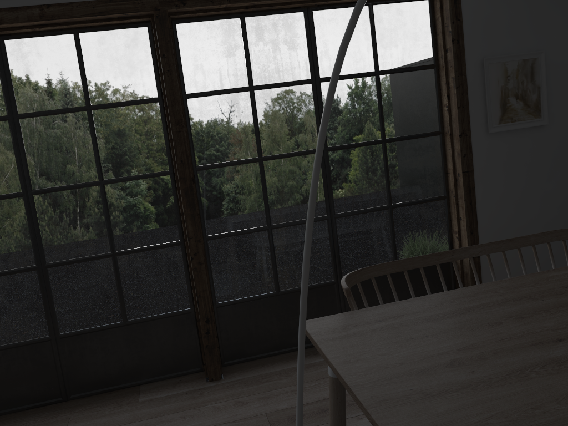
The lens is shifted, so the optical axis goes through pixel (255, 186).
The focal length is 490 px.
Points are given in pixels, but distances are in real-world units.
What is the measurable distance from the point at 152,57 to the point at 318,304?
1853 mm

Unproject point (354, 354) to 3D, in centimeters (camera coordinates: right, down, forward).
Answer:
(30, 52, 151)

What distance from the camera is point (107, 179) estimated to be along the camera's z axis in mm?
2858

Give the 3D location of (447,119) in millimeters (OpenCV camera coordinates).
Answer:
(1238, -435, 3169)

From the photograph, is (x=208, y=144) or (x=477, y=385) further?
(x=208, y=144)

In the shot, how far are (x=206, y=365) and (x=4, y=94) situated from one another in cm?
195

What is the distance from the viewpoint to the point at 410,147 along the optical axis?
3.20 metres

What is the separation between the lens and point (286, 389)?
275cm

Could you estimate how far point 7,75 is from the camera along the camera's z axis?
270 centimetres

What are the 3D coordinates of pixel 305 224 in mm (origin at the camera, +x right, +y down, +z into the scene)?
(316, 243, 3116)

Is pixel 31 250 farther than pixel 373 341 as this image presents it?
Yes

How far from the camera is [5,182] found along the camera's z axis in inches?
109

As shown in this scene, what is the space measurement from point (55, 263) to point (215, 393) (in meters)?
1.19

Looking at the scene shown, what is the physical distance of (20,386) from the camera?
2882 mm

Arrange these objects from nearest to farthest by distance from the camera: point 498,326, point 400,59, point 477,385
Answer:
point 477,385 → point 498,326 → point 400,59

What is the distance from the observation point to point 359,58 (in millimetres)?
3075

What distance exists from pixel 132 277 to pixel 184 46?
140 cm

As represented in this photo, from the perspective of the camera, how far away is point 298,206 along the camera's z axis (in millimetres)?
3095

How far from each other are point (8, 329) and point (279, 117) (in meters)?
2.02

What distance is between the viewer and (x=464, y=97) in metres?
3.07

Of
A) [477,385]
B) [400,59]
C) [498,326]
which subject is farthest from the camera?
[400,59]

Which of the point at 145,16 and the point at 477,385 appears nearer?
the point at 477,385

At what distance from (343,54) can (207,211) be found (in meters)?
1.90
